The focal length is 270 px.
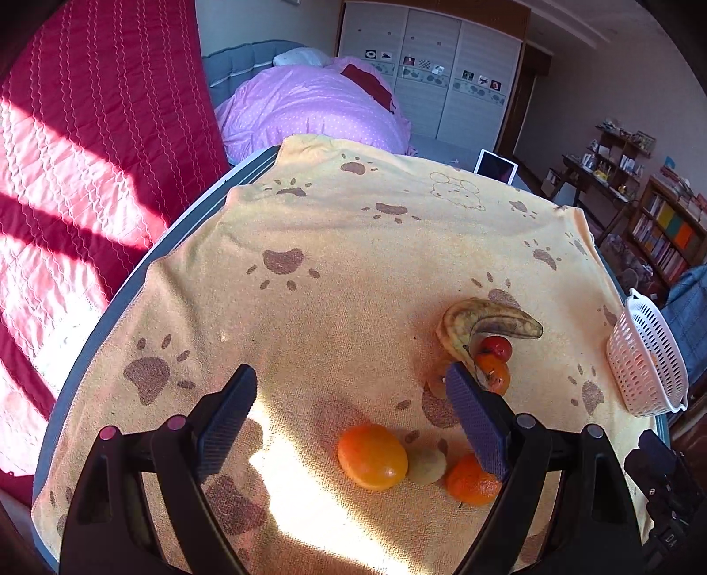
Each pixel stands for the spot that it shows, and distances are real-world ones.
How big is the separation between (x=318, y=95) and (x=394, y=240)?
102.1 centimetres

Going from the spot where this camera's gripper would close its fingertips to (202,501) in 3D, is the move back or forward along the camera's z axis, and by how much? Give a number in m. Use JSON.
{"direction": "back", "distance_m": 0.090}

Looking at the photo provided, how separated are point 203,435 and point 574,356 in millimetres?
338

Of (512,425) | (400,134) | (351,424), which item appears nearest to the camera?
(512,425)

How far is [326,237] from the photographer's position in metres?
0.287

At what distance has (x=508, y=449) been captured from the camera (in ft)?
0.197

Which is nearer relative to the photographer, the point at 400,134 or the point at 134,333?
the point at 134,333

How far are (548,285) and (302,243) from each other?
12.44 inches

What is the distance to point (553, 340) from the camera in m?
0.236

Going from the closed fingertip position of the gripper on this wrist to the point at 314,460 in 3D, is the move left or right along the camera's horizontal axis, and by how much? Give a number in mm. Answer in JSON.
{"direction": "left", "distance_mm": 23}

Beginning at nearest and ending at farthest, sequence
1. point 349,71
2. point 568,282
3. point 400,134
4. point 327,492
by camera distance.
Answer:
point 327,492 < point 568,282 < point 400,134 < point 349,71

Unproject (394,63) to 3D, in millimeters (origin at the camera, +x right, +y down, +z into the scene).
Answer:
(565, -2949, 2554)

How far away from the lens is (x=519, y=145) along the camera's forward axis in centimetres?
392.4

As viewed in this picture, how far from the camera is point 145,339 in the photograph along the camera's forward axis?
0.597ft

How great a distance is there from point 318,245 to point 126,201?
0.690 meters

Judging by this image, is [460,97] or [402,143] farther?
[460,97]

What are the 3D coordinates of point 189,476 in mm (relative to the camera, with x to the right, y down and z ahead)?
(-40, 45, 46)

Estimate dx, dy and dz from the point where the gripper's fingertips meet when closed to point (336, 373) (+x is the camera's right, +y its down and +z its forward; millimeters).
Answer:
(-10, 25, 64)

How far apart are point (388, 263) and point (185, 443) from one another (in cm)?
24.4

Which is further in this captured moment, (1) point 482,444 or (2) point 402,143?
(2) point 402,143

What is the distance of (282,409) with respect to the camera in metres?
0.169

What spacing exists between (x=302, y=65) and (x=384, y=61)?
2.407 m

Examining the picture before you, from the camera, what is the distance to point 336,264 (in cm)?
26.9

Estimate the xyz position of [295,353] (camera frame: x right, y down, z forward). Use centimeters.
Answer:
(-4.2, 4.6, 20.0)

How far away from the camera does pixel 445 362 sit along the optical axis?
0.187 m

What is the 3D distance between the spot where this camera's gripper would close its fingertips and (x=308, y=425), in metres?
0.069

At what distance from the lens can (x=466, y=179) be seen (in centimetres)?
45.7
